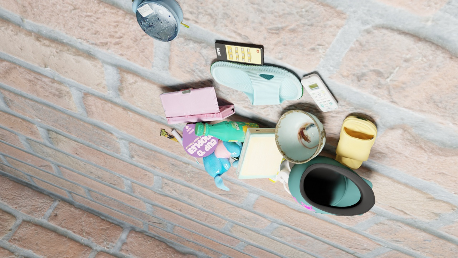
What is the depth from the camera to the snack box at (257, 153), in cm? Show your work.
Edge pixels: (259, 127), (259, 178)
Real span across the line of sight: about 17.0 cm
Span in the image = 178 - 127 = 51 px
Focal length: about 330 px
Distance = focal length * real span / span in the image = 330 * 17.0 / 51 = 110.0 cm
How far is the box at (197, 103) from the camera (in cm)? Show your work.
Edge pixels: (164, 110), (233, 104)
Real span across the line of sight: about 23.2 cm
Span in the image = sqrt((233 - 164)^2 + (110 - 104)^2) = 69 px
Distance = focal length * real span / span in the image = 330 * 23.2 / 69 = 111.0 cm
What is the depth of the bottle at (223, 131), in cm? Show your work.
Edge pixels: (195, 124), (258, 127)
Real span across the line of sight: about 20.6 cm
Span in the image = sqrt((258 - 195)^2 + (127 - 124)^2) = 63 px
Distance = focal length * real span / span in the image = 330 * 20.6 / 63 = 107.9 cm
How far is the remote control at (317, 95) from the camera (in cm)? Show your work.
Edge pixels: (307, 75), (332, 110)
Real span across the line of sight: about 11.8 cm
Span in the image = sqrt((332 - 307)^2 + (110 - 75)^2) = 43 px
Distance = focal length * real span / span in the image = 330 * 11.8 / 43 = 90.6 cm
